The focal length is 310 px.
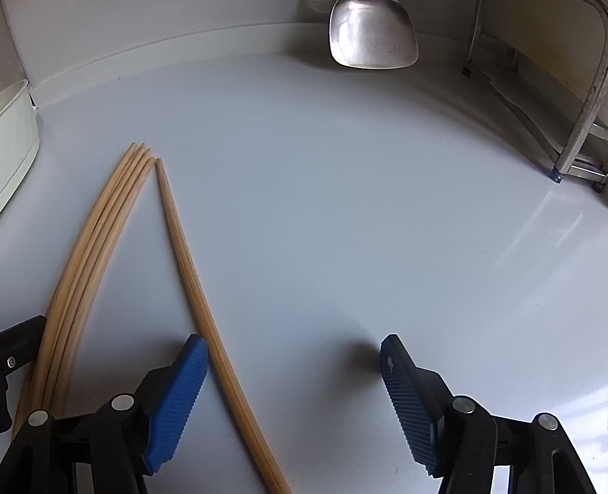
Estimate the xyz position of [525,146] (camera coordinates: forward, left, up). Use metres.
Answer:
(0.223, -0.204, 0.096)

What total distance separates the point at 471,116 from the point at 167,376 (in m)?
0.306

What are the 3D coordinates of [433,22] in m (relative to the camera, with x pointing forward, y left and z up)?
(0.294, -0.165, 0.287)

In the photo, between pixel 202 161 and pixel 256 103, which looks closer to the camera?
pixel 202 161

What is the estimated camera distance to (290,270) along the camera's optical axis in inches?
5.70

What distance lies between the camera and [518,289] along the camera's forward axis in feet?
0.450

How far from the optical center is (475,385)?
0.109 meters

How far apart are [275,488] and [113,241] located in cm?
14.8

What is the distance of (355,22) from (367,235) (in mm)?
234

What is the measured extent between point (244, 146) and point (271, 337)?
0.137 metres

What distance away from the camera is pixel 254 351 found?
4.77 inches

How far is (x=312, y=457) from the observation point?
0.095 metres

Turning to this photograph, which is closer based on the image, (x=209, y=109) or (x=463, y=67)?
(x=209, y=109)

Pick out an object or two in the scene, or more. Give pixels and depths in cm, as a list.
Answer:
- hanging spatula [371,31]: 25.0 cm
- single chopstick [195,290]: 13.7 cm

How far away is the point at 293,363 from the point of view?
0.388ft

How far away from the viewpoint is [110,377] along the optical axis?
11.0cm

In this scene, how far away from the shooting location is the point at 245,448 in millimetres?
97

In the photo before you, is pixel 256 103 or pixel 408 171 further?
pixel 256 103
